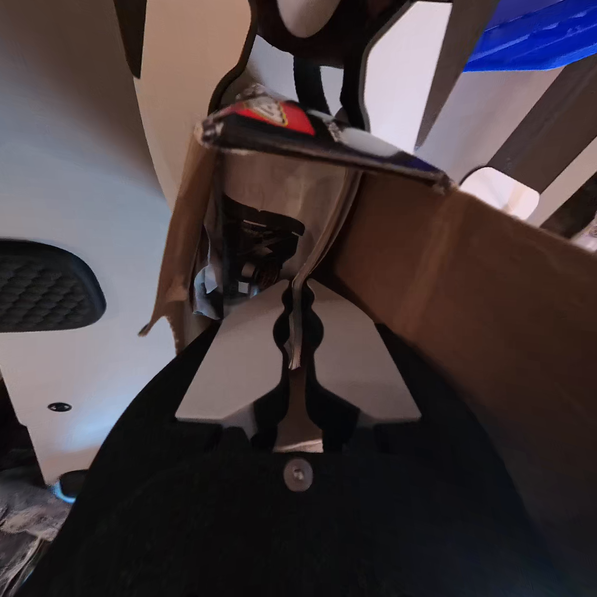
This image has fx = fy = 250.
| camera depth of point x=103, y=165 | 25 cm |
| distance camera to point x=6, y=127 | 22 cm |
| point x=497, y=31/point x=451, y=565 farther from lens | Point x=497, y=31 |
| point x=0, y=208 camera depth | 25 cm |
